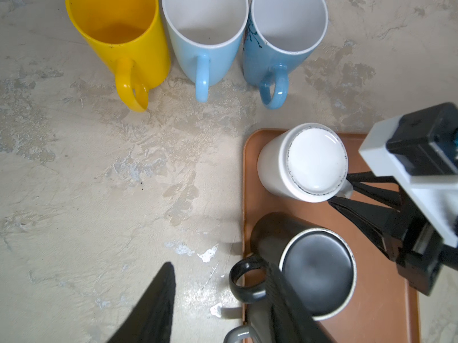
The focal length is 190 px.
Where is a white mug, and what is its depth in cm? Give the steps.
Location: (303, 160)
Endpoints: (297, 126), (308, 201)
Size in pixels = sqrt((308 - 297)^2 + (201 - 126)^2) = 76 px
True size ≈ 7.8 cm
Depth = focal length * true size / size in pixels = 190 * 7.8 / 76 = 19.5 cm
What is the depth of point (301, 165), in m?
0.205
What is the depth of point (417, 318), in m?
0.289
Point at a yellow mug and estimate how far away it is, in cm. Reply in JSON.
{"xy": [141, 43], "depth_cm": 18.5}
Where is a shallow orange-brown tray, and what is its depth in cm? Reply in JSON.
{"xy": [379, 317], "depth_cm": 28.9}
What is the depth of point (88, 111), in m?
0.261
